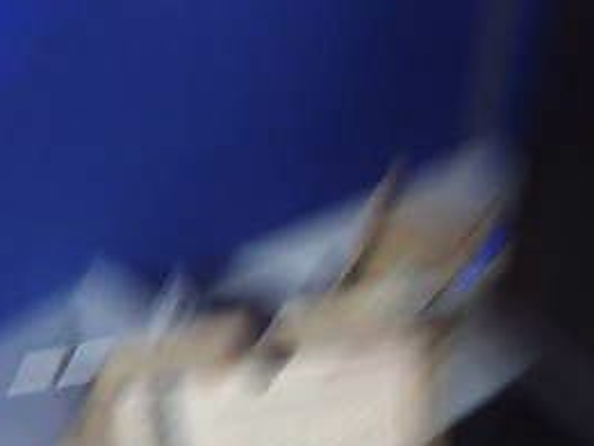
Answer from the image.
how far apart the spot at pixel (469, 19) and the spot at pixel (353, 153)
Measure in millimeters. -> Approx. 138mm
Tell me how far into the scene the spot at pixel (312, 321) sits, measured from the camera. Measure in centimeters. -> Approx. 58.6cm
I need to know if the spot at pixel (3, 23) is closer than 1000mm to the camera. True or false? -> True
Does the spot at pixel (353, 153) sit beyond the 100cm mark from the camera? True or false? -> False
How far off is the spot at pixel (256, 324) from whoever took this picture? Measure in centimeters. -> Approx. 58.5cm
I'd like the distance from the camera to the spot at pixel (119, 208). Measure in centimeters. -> Approx. 72.9cm
